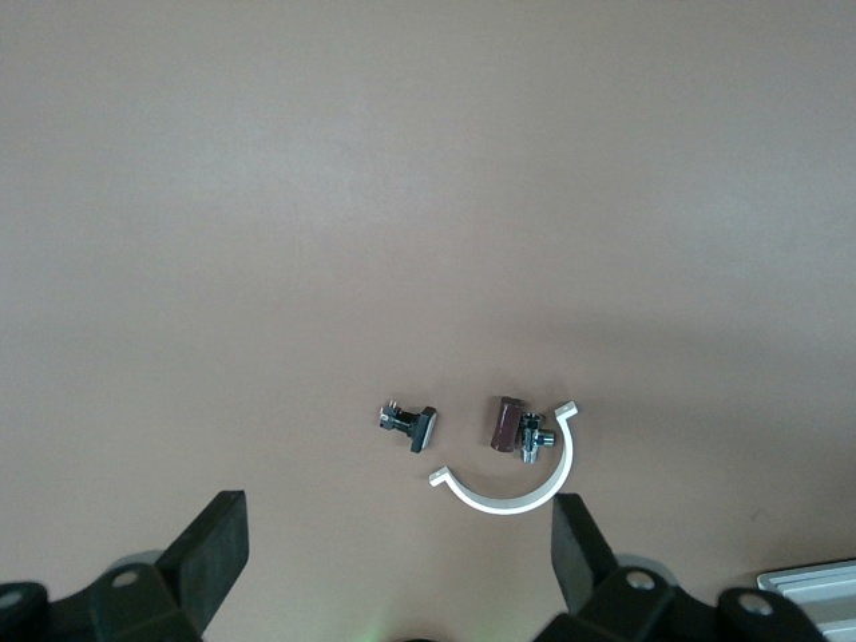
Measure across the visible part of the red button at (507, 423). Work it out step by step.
Actual span ~ 6.4 cm
Edges: (501, 450), (514, 398)
Span in the image = sqrt((514 - 501)**2 + (450 - 398)**2) = 54 px
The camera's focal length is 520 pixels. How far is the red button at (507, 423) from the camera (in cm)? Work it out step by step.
Depth = focal length * actual span / span in the image = 520 * 6.4 / 54 = 61.6 cm
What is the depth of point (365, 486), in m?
0.662
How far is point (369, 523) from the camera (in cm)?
67.0
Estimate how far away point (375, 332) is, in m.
0.629
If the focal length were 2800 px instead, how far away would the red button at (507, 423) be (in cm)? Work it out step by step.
Depth = focal length * actual span / span in the image = 2800 * 6.4 / 54 = 331.9 cm
